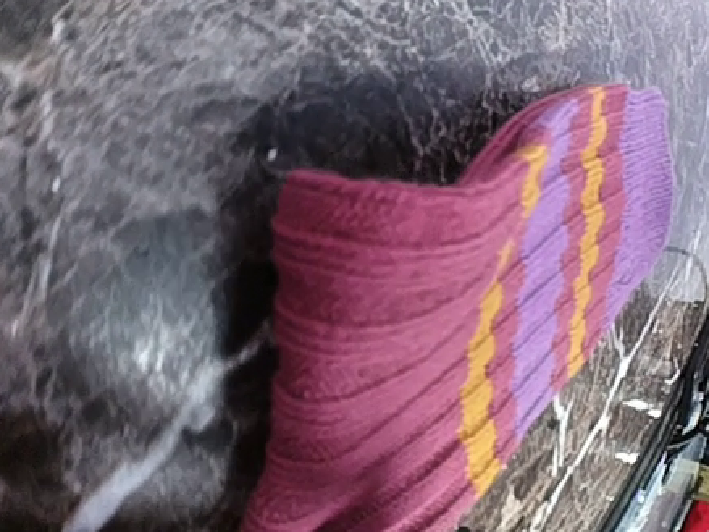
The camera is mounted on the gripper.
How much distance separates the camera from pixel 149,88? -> 6.3 cm
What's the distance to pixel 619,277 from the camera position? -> 15.9 cm
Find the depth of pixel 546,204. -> 11.3 cm
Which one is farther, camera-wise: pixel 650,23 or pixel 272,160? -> pixel 650,23
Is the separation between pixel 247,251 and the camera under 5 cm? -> nope
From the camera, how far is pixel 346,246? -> 7.0 cm
